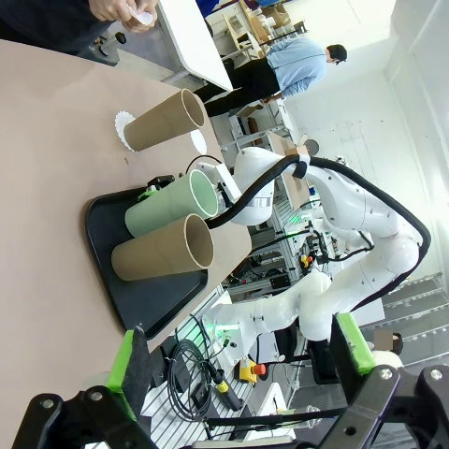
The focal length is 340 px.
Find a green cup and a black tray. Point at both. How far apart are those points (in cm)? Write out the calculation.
Green cup: at (188, 195), depth ~ 55.9 cm
Black tray: at (148, 303), depth ~ 61.4 cm
Difference across the image ~ 21.0 cm
Depth difference = 61.4 - 55.9 = 5.5 cm
Straight-line distance = sqrt(difference across the image**2 + depth difference**2) = sqrt(21.0**2 + 5.5**2) = 21.7 cm
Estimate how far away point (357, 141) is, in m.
5.14
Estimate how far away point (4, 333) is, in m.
0.34
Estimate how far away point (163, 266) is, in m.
0.51
